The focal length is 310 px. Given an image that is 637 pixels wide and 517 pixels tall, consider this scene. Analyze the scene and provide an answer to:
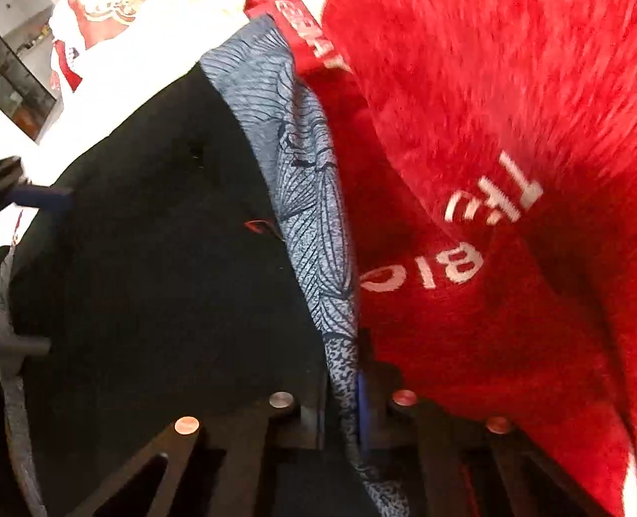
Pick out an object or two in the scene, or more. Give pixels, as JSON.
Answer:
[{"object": "black cloth", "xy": [158, 247]}, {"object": "patterned band", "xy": [306, 202]}]

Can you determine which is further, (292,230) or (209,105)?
(209,105)

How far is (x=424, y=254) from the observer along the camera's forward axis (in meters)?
0.164

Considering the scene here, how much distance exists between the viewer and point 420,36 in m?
0.129

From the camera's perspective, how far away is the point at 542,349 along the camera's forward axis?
0.316ft

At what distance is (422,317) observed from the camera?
0.138 metres

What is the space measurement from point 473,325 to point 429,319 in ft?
0.072

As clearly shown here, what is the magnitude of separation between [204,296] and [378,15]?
0.191 metres

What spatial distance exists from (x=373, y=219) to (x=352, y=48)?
128mm

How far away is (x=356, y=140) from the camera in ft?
0.624

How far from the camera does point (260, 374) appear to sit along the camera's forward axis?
0.385 feet

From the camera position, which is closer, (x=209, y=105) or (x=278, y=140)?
(x=278, y=140)

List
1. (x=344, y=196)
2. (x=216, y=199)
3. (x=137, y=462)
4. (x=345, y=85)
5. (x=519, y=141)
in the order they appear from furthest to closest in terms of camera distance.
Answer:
1. (x=345, y=85)
2. (x=344, y=196)
3. (x=216, y=199)
4. (x=519, y=141)
5. (x=137, y=462)

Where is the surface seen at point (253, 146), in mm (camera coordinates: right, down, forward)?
(-34, -58, 149)

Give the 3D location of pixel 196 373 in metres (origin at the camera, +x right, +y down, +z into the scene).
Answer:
(-0.055, 0.051, 0.123)

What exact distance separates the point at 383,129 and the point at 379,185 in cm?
4.2

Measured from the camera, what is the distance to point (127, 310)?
143mm

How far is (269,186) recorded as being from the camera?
0.141 m
